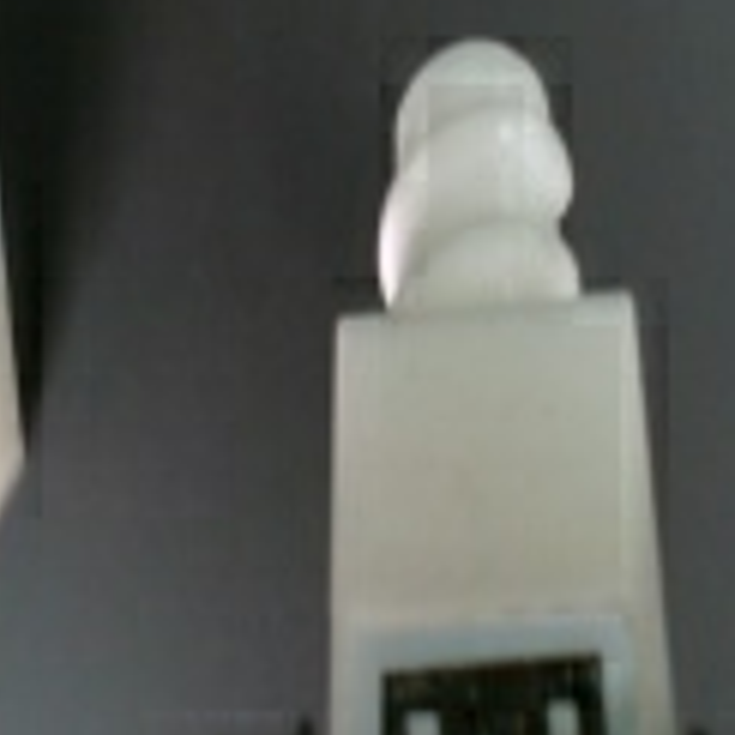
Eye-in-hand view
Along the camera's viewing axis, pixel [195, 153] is 6.0 inches out.
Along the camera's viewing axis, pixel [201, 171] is 6.0 inches out.
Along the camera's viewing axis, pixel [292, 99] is 6.0 inches out.
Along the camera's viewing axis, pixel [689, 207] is 6.2 inches out.
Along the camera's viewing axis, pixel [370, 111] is 6.0 inches out.
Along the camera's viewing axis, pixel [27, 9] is 5.8 inches out.
